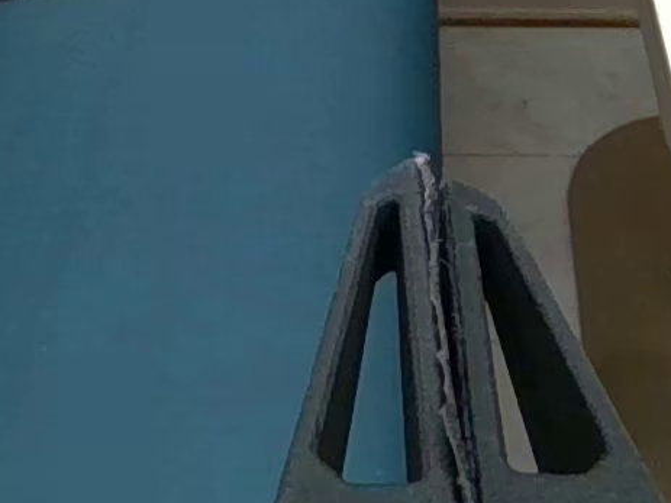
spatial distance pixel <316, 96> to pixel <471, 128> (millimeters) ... 704
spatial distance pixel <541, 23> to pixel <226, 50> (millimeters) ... 935
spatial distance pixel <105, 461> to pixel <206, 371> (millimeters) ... 91
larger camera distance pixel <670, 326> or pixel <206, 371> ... pixel <670, 326>
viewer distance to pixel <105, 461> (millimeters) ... 620
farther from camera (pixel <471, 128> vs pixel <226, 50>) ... pixel <471, 128>
